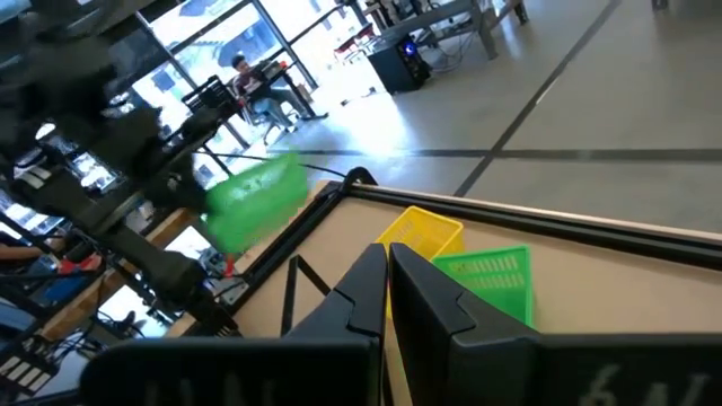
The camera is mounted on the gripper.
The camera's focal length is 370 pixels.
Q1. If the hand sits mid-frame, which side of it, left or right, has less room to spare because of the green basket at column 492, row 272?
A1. Right

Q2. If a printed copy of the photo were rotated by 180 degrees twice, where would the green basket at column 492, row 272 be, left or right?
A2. Right

